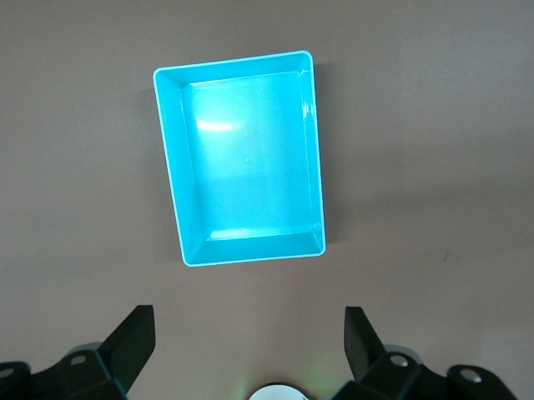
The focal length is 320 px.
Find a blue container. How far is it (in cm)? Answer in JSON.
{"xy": [238, 118], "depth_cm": 59.0}
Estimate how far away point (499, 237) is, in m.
0.628
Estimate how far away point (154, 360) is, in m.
0.701
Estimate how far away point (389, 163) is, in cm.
60.2
